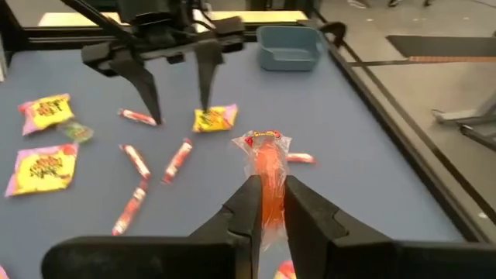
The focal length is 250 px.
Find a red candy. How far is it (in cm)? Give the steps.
Position in the image: (180, 157)
Edges: (164, 182), (190, 141)
Span in pixels = √((190 - 164)² + (182 - 141)²) = 49 px
Actual span ≈ 8.1 cm
Distance = focal length · actual span / span in pixels = 250 · 8.1 / 49 = 41.3 cm
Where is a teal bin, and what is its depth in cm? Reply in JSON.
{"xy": [288, 43], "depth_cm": 62.6}
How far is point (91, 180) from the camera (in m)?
0.37
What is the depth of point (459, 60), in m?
2.47
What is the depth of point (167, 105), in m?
0.48
